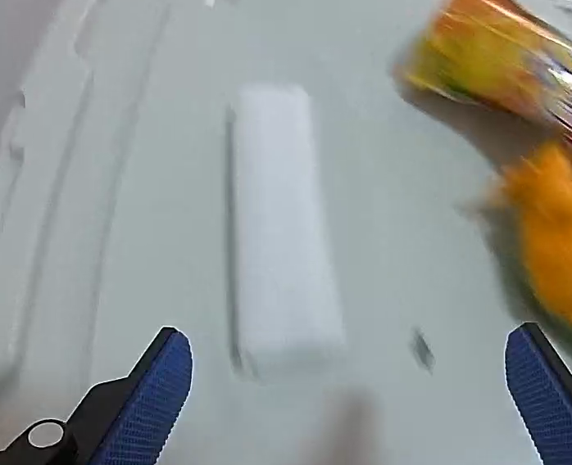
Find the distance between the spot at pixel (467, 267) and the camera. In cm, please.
About 19.6 cm from the camera.
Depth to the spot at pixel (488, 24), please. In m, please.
That's 0.206 m.
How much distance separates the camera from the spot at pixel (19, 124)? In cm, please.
Estimated at 22.7 cm.
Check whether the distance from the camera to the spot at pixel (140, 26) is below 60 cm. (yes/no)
yes
